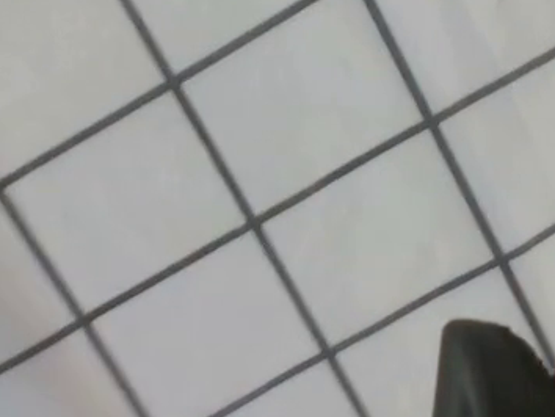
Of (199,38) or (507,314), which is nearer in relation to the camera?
(199,38)

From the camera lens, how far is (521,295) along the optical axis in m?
0.25

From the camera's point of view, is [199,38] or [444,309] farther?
[444,309]

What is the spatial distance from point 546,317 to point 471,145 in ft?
0.17

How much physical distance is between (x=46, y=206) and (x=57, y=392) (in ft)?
0.16

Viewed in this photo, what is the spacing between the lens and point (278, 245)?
0.24m

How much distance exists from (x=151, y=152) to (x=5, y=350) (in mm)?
62

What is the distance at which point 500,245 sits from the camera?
24.6 centimetres

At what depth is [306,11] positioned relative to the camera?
22.3 cm

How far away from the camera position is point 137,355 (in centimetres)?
24.0

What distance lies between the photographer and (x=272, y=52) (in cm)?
22.4

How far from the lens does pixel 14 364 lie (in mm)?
237

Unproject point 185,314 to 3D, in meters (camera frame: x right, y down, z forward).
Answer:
(-0.023, 0.027, 0.239)

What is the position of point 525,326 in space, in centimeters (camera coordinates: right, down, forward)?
(6.4, 3.1, 25.4)

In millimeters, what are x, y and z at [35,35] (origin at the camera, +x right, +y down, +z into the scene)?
(-56, -40, 217)

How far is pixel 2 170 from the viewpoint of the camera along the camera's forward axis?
0.735 feet

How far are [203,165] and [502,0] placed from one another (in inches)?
3.18

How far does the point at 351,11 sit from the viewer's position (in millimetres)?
224

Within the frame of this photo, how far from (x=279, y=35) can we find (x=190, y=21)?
2.1 centimetres

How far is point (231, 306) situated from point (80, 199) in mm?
46

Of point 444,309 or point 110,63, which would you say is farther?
point 444,309
